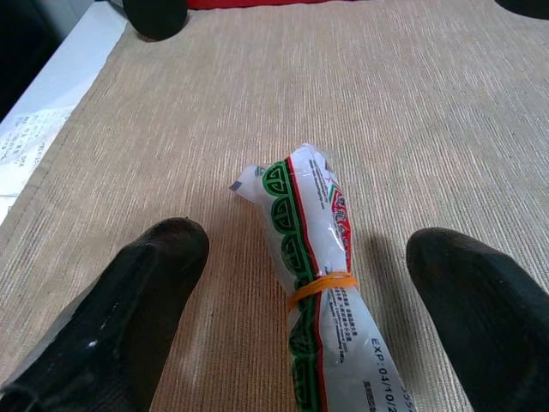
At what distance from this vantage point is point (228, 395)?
114mm

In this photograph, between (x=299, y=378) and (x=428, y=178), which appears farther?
(x=428, y=178)

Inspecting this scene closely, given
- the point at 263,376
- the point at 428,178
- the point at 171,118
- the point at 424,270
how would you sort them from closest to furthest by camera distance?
the point at 424,270
the point at 263,376
the point at 428,178
the point at 171,118

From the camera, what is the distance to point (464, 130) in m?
0.184

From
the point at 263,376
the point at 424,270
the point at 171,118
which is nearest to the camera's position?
the point at 424,270

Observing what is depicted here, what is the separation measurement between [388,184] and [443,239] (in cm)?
7.9

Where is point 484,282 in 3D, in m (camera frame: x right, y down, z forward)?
(0.041, 0.015, 0.069)

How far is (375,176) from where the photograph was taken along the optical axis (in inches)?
6.66

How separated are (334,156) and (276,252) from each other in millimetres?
80

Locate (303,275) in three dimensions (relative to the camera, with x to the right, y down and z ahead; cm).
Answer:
(0.8, 2.1, 10.9)

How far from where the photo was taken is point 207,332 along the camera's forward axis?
0.419 ft

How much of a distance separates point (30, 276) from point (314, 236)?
126mm

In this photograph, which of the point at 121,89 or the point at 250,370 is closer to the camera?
the point at 250,370

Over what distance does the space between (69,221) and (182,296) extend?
0.114 metres

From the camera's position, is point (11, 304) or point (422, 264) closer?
point (422, 264)

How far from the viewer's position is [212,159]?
18.8 centimetres

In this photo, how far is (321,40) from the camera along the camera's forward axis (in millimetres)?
254

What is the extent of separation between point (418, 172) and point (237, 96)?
11.9 centimetres

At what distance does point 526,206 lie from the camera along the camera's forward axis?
5.95 inches

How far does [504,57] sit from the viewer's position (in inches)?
8.75

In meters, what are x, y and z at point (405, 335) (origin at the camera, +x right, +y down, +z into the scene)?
(0.043, 0.044, 0.119)

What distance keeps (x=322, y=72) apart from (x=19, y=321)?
0.684 ft

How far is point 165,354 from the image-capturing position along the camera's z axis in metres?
0.078
